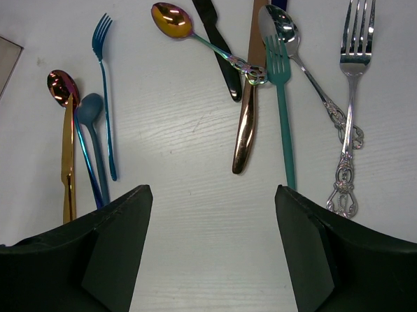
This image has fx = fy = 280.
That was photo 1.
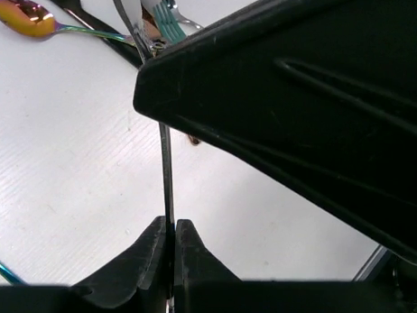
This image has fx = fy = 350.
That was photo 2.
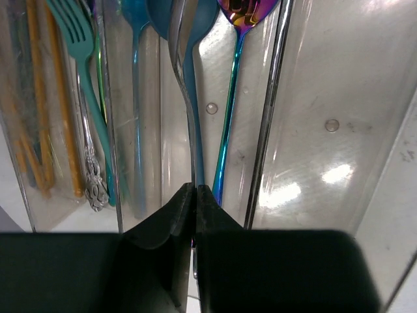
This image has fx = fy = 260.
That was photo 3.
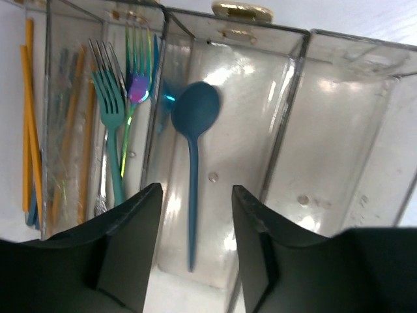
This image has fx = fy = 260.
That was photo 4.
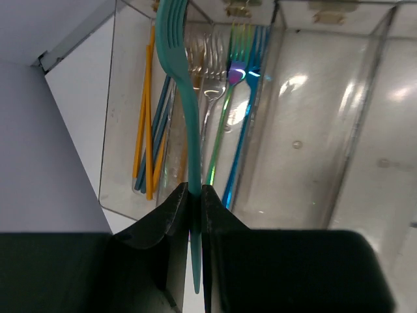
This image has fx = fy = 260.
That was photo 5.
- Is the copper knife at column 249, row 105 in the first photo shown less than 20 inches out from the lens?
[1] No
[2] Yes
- [2]
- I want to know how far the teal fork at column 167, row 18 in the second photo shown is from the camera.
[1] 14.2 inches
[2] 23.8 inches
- [1]
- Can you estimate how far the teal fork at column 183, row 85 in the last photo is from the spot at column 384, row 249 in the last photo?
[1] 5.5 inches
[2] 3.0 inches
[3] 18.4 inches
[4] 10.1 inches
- [4]
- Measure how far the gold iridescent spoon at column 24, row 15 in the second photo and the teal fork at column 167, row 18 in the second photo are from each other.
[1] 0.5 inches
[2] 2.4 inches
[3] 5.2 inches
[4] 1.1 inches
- [3]
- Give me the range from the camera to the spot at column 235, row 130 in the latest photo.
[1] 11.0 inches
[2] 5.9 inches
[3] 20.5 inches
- [1]
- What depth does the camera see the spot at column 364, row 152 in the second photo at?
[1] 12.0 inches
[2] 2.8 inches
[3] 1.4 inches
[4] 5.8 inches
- [2]
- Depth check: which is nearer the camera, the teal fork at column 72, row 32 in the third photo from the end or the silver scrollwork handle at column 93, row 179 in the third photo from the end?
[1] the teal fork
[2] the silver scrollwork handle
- [1]
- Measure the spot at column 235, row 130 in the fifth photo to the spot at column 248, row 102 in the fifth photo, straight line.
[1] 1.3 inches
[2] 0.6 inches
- [1]
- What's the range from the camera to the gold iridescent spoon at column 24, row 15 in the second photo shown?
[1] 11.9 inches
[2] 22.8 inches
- [1]
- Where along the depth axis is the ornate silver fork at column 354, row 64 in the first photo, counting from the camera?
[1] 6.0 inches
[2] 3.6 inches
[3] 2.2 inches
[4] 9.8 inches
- [4]
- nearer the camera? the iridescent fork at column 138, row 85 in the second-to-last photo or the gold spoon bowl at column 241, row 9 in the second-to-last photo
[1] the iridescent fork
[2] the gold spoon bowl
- [2]
